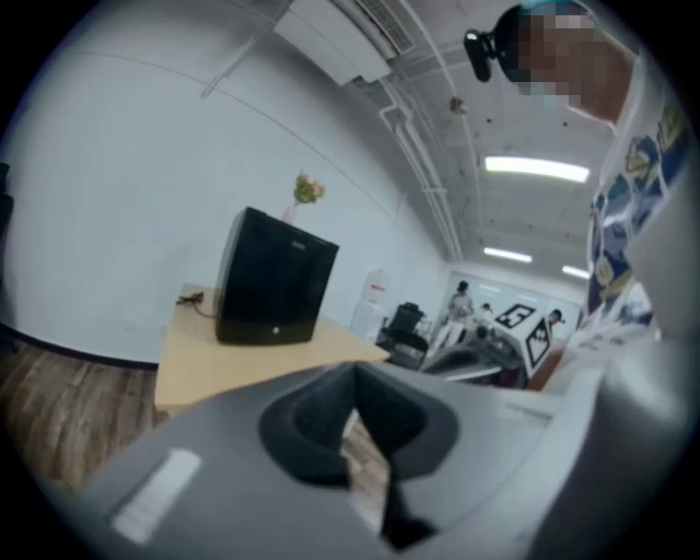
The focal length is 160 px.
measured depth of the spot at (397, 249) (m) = 2.72
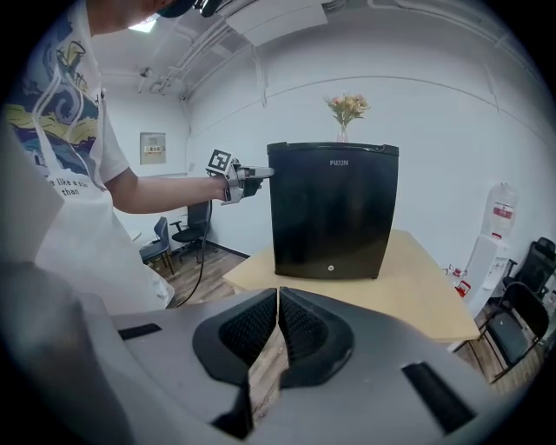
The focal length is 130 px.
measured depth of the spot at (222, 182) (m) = 0.35
